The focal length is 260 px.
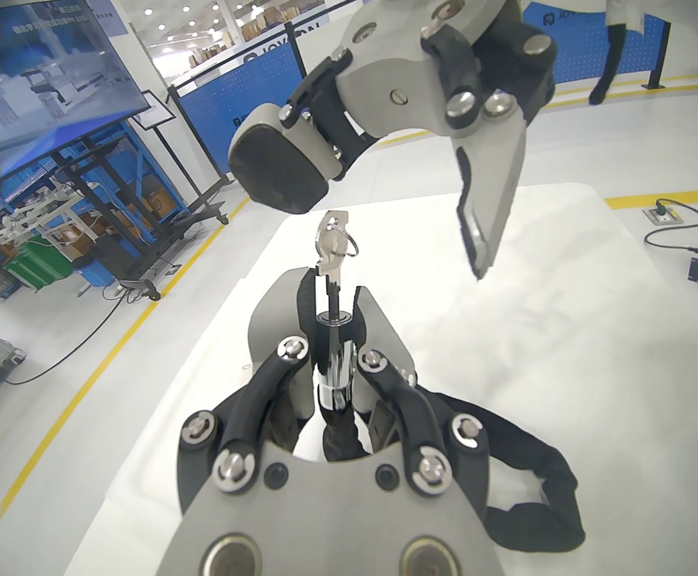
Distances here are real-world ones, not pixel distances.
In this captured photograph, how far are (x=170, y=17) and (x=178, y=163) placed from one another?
182.1 cm

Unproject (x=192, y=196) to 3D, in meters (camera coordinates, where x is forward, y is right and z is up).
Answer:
(2.944, -1.619, 1.108)

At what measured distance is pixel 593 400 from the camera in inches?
8.41

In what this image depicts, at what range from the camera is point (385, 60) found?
9.9 centimetres

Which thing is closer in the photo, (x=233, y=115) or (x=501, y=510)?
(x=501, y=510)

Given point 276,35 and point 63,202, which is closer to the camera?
point 63,202

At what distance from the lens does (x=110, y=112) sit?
1.698m

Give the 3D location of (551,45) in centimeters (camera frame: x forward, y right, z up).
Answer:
(8.1, 7.7, 8.7)

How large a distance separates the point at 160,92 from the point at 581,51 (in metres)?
3.893

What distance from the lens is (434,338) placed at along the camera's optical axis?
303 mm

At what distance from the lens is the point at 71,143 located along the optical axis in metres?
1.500

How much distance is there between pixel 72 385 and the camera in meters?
1.477

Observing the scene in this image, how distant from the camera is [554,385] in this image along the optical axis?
23.2 centimetres

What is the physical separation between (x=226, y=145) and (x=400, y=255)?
11.076 ft

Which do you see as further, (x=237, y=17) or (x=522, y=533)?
(x=237, y=17)

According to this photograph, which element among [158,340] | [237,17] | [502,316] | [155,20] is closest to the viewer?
[502,316]

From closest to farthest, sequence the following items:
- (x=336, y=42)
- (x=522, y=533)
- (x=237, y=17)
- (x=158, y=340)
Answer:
(x=522, y=533), (x=158, y=340), (x=336, y=42), (x=237, y=17)

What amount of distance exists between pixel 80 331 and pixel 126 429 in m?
1.332

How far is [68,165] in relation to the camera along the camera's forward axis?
60.76 inches

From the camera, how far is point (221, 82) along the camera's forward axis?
2524 mm

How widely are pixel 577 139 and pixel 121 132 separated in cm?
350.7

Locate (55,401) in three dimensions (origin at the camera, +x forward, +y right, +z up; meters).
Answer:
(1.417, -1.658, -0.647)

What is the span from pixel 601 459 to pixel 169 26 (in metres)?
4.495
